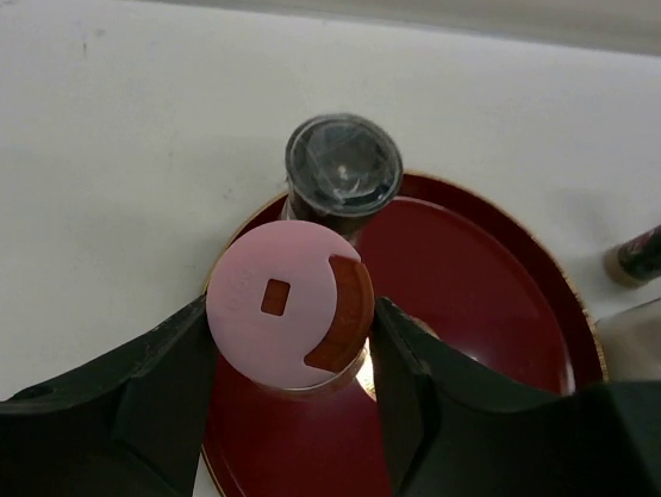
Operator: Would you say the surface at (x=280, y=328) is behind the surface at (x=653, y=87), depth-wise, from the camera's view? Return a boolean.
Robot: False
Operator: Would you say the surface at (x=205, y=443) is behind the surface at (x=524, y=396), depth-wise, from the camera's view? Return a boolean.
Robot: True
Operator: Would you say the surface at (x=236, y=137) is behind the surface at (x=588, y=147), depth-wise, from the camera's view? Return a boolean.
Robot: False
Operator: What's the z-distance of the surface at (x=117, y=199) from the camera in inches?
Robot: 13.8 inches
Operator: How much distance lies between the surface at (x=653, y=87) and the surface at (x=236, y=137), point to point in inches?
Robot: 18.5 inches
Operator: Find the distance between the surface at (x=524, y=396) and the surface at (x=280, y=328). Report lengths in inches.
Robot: 2.9 inches
